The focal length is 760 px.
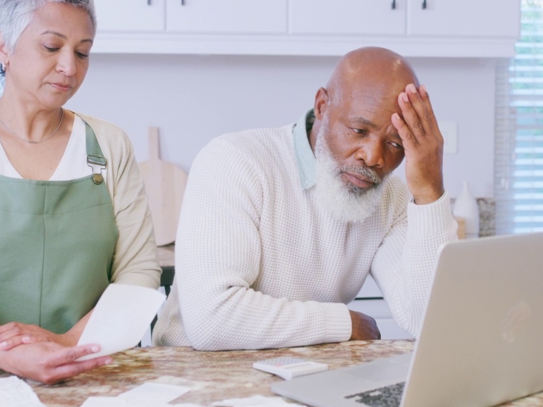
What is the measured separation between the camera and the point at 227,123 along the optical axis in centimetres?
298

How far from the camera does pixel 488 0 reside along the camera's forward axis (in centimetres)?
272

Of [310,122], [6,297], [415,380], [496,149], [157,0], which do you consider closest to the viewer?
[415,380]

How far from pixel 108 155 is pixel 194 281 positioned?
343mm

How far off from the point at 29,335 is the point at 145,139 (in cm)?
180

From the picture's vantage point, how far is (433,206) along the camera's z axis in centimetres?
149

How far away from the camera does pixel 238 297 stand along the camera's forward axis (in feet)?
4.51

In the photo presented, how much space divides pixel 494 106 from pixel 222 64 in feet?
3.70

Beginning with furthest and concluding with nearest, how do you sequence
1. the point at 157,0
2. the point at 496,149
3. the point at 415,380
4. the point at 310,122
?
the point at 496,149, the point at 157,0, the point at 310,122, the point at 415,380

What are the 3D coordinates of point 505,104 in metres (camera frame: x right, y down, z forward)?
(0.98, -0.41, 3.14)

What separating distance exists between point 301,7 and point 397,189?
110 cm

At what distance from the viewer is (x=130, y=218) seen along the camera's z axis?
5.13 feet

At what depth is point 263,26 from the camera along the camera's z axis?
263 centimetres

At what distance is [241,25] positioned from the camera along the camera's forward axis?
8.60 ft

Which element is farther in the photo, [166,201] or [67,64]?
[166,201]

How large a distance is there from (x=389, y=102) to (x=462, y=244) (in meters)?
0.67

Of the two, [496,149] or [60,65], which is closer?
[60,65]

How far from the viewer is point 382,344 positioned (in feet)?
4.49

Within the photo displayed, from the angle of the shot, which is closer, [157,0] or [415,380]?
[415,380]

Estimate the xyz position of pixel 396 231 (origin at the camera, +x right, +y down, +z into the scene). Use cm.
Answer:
(28, 6, 170)

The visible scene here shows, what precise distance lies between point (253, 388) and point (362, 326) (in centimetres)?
42

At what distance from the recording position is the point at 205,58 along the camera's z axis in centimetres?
295

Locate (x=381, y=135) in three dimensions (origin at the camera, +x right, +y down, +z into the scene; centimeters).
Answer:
(22, -14, 151)
